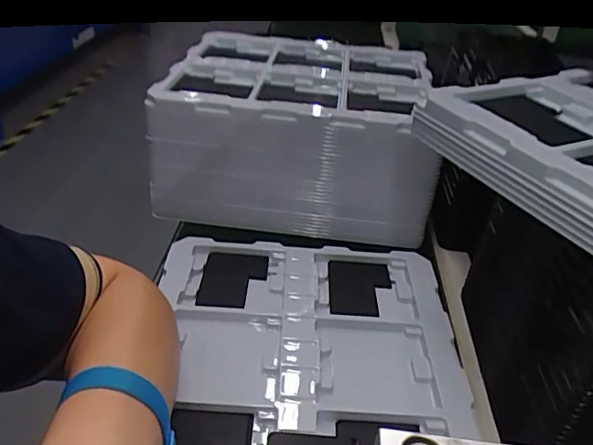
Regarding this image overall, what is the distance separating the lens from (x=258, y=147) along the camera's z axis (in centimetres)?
59.2

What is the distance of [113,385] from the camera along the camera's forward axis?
27.2cm

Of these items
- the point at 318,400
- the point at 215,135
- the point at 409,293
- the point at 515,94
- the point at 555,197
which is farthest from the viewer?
the point at 215,135

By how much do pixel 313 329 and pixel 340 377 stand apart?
0.051 m

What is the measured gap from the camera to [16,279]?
11.79 inches

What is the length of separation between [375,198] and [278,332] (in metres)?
0.217

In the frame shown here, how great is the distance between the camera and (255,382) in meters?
0.427

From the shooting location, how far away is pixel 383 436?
120 mm

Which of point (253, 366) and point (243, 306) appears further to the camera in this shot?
point (243, 306)

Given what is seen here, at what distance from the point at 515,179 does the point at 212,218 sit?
0.382 m

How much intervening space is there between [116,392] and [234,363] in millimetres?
185

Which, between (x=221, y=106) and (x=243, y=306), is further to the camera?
(x=221, y=106)

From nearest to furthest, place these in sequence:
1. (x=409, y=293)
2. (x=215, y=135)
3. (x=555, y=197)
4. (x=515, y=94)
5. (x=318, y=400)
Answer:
1. (x=555, y=197)
2. (x=318, y=400)
3. (x=515, y=94)
4. (x=409, y=293)
5. (x=215, y=135)

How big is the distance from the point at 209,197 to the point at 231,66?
0.172m

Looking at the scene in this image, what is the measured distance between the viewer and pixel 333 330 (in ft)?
1.578

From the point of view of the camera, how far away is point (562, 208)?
310 millimetres

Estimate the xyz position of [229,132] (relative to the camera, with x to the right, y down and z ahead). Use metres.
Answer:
(-0.075, -0.101, 0.585)

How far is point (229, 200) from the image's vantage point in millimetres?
629

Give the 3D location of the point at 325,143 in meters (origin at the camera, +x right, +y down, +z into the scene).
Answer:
(0.032, -0.087, 0.577)

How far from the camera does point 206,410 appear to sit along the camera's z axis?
0.398 meters

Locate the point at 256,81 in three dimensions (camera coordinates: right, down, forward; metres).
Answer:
(-0.047, -0.167, 0.617)

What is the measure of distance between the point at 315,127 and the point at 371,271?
0.546 feet

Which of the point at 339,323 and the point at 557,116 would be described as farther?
the point at 339,323
